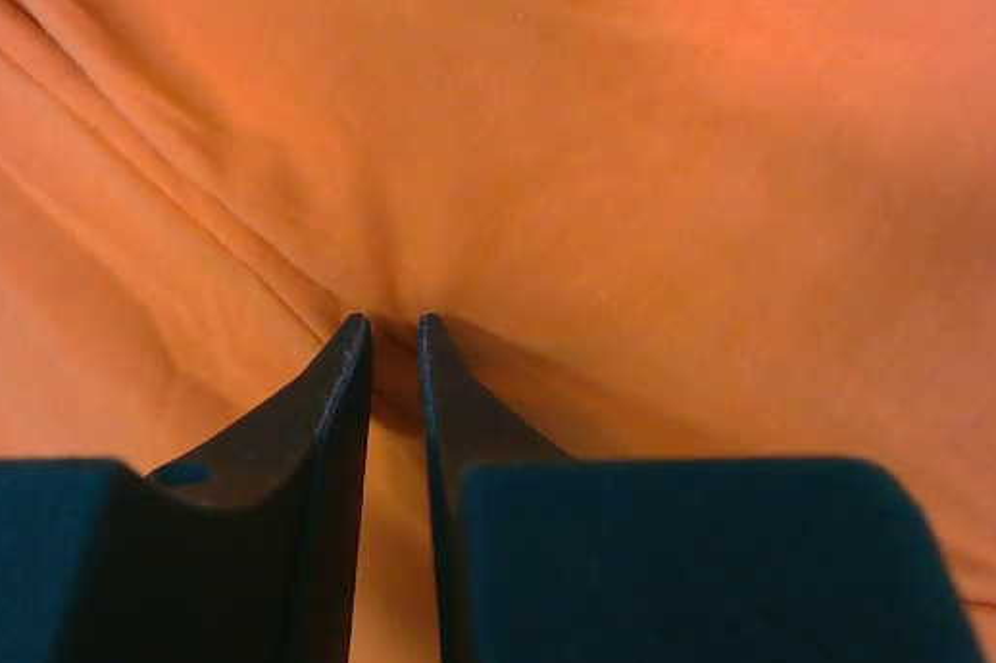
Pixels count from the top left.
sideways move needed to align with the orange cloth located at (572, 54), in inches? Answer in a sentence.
The arm's lateral step to align the jaws with the orange cloth located at (572, 54) is 1.3 inches right.
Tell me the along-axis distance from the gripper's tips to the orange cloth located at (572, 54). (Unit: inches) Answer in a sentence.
The along-axis distance from the fingertips to the orange cloth located at (572, 54) works out to 1.1 inches.
